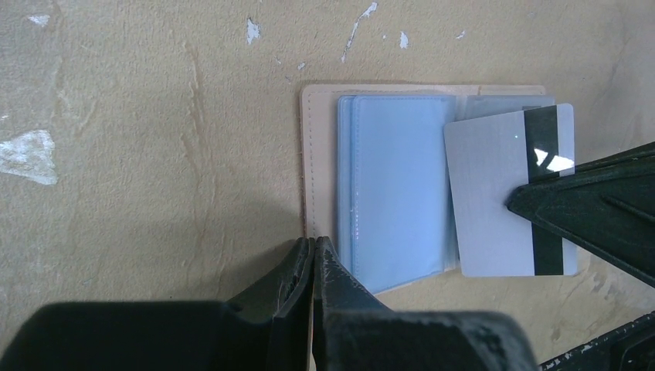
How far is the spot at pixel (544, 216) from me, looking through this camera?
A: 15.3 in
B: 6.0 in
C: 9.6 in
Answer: B
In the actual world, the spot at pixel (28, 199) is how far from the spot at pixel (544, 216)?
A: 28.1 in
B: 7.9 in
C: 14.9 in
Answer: B
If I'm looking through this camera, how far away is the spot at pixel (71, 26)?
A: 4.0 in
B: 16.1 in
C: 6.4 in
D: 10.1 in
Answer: A
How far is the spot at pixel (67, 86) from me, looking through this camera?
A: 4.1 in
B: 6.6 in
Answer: A
